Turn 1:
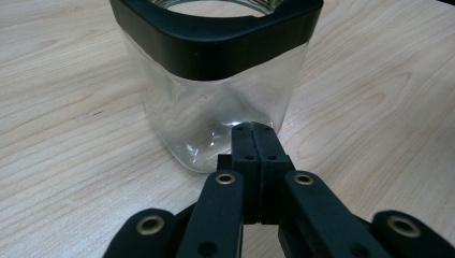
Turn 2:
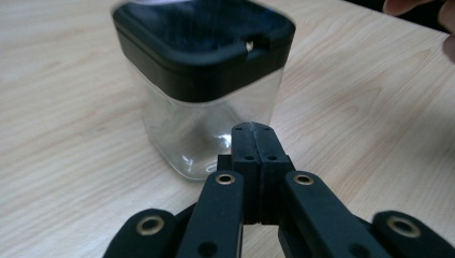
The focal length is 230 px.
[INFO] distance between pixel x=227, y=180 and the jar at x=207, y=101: 3.9 cm.
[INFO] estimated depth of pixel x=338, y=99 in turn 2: 22.0 cm.
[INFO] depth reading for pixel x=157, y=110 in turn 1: 16.1 cm.
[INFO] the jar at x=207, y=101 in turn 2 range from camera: 9.9 cm.
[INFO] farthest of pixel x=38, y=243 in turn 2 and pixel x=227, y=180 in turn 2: Pixel x=38, y=243 in turn 2.
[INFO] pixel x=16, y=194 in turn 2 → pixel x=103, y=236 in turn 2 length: 6.2 cm.
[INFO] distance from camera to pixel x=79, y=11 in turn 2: 31.6 cm.
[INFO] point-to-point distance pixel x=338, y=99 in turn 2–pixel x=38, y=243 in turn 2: 24.3 cm.
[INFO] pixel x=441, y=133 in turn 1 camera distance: 16.5 cm.
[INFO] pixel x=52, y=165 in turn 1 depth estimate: 13.0 cm.
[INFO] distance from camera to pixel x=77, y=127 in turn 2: 17.4 cm.
